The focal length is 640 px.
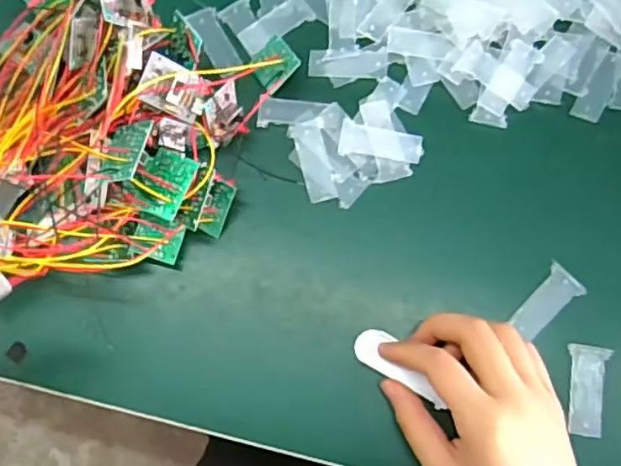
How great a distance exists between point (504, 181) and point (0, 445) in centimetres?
100.8

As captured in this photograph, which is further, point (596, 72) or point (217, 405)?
point (596, 72)

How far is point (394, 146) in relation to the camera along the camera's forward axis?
1.237 feet

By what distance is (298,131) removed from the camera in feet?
1.246

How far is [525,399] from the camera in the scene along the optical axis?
0.308m

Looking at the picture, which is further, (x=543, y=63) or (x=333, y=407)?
(x=543, y=63)

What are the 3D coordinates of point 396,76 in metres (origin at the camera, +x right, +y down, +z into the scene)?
(0.052, -0.095, 0.389)

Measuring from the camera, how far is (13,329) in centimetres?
36.5

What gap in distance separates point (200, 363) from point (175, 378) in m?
0.016

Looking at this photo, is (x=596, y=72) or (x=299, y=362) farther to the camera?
(x=596, y=72)

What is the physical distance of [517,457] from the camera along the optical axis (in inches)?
11.75

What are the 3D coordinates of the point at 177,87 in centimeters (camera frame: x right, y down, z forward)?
(-7.0, -7.7, 33.8)

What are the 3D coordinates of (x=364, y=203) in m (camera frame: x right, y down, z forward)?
(0.032, -0.017, 0.376)

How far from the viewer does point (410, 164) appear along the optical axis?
37.8 cm

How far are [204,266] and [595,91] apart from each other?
25.6cm

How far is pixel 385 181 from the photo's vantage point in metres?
0.378

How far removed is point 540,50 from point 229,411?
280mm

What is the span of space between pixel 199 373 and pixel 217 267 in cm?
6.1

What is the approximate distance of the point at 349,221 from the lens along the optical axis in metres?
0.374

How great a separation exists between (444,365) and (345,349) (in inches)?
2.44

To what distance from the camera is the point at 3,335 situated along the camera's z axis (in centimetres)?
36.4
